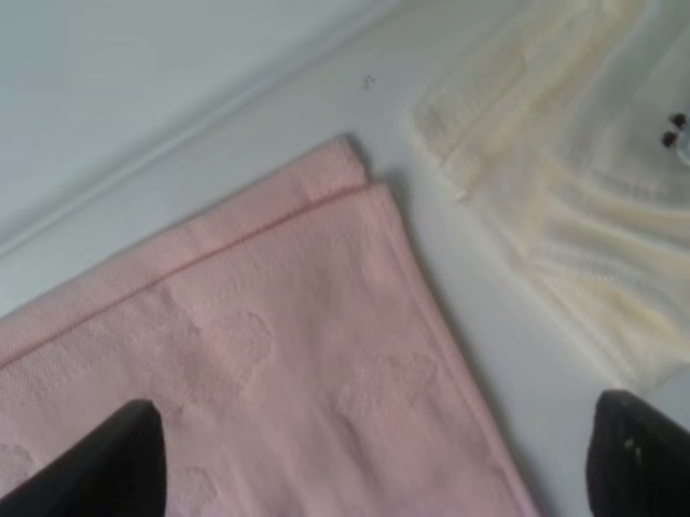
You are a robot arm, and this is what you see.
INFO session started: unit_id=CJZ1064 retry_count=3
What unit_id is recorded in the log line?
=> CJZ1064
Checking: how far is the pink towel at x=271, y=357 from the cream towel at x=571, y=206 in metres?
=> 0.114
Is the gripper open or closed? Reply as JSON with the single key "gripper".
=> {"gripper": "open"}
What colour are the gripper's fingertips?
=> Black
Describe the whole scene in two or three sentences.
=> A pink cloth with a subtle raised pattern lies folded on a pale, smooth surface. A crumpled cream cloth with a few small dark marks sits at the upper right. Two dark, blurry gripper tips show at the lower left and lower right edges.
